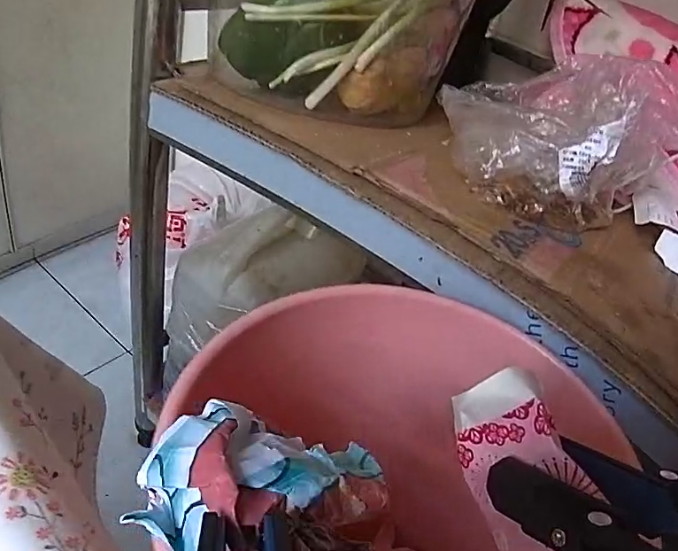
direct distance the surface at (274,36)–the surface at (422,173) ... 14 centimeters
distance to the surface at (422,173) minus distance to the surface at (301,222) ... -17 centimeters
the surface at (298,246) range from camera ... 51 centimeters
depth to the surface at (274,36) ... 36 centimeters
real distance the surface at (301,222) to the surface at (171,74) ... 18 centimeters
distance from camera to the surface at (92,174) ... 96 centimeters
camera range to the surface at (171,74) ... 42 centimeters
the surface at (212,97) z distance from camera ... 39 centimeters
